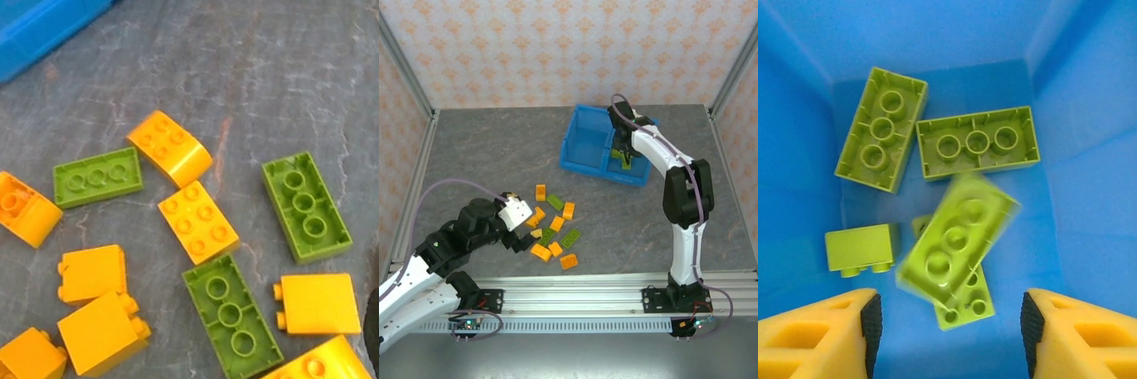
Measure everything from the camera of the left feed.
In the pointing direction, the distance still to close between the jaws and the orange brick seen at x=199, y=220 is 16.2 centimeters.
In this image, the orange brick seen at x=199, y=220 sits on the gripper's right.
